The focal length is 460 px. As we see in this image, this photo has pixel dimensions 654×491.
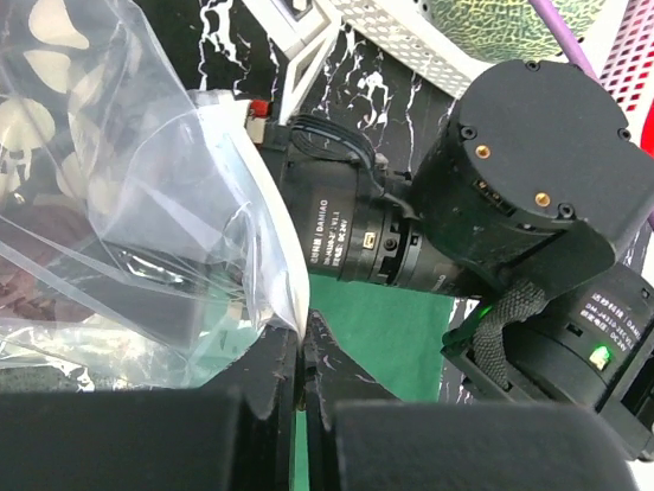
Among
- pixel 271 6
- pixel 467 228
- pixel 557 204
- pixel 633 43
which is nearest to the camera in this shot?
pixel 557 204

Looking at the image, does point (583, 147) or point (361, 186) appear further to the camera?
point (361, 186)

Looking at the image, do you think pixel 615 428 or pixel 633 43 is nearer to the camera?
pixel 615 428

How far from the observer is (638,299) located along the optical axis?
7.90 inches

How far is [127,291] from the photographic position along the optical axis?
208mm

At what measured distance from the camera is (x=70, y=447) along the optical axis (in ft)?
0.111

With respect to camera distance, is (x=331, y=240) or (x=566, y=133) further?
(x=331, y=240)

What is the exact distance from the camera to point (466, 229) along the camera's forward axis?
0.161m

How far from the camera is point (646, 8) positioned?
1.469ft

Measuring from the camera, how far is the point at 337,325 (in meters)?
0.367

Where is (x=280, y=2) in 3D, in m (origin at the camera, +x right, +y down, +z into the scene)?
(-0.019, -0.096, 0.183)

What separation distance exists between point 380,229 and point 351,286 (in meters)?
0.173

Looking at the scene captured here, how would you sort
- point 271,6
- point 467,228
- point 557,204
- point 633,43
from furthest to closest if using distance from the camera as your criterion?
point 633,43
point 271,6
point 467,228
point 557,204

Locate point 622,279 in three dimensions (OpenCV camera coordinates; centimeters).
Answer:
(12.8, 1.5, 20.3)

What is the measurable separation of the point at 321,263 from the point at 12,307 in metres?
0.169

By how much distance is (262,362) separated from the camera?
0.097 metres

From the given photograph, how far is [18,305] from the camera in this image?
0.236 metres

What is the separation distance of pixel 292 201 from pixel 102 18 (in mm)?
165

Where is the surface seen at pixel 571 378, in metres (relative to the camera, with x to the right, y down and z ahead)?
(0.098, 0.053, 0.185)

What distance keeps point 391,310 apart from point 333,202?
21.8cm

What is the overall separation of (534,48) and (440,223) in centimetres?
22.3

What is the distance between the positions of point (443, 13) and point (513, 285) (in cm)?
24.2

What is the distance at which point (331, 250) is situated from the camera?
203mm
